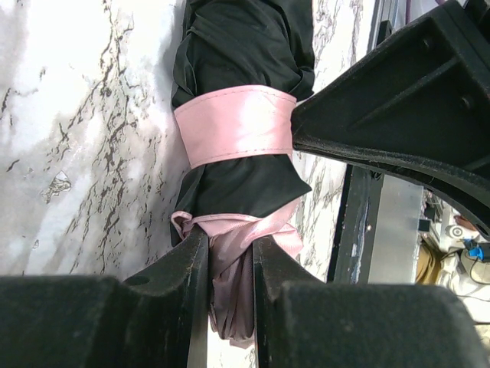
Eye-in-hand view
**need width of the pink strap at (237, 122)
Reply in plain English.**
The real-world width of the pink strap at (237, 122) is close to 2.9 cm.

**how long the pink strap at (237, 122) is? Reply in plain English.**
The object referred to as the pink strap at (237, 122) is roughly 5.2 cm long.

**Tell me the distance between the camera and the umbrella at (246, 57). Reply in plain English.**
The z-distance from the camera to the umbrella at (246, 57) is 12.9 cm.

